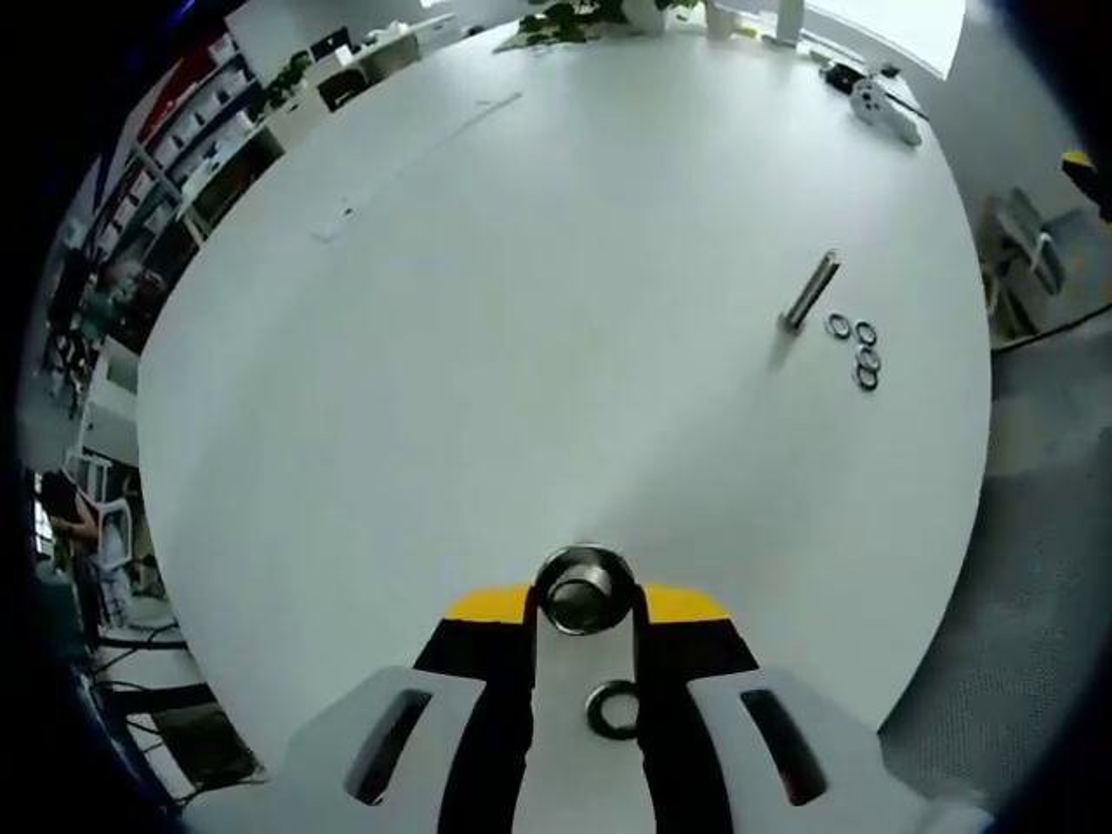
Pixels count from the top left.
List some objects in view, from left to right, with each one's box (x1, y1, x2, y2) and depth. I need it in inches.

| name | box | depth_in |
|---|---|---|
| metal ring | [586, 679, 638, 740] | 5.4 |
| metal bolt | [780, 250, 841, 334] | 5.0 |
| metal ring | [825, 313, 853, 341] | 7.1 |
| metal ring | [853, 365, 879, 391] | 6.6 |
| metal ring | [857, 346, 881, 374] | 6.7 |

